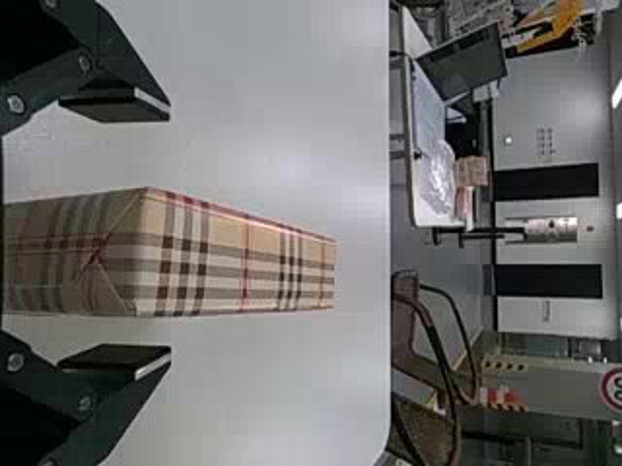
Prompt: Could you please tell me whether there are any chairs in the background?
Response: Yes, there are chairs in the background.

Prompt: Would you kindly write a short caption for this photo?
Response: A robot gripper reaches toward a tan plaid package on a white table.

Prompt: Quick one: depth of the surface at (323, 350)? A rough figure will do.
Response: 41 centimeters

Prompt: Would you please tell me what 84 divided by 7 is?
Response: 84 divided by 7 is 12.

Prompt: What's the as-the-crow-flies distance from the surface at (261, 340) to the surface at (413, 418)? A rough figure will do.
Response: 127 centimeters

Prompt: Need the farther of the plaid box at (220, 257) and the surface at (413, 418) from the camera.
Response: the surface at (413, 418)

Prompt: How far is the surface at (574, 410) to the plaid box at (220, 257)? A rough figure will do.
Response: 834 centimeters

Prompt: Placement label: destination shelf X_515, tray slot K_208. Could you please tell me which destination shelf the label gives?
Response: Shelf X_515

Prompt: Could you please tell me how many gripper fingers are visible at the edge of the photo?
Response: Two gripper fingers

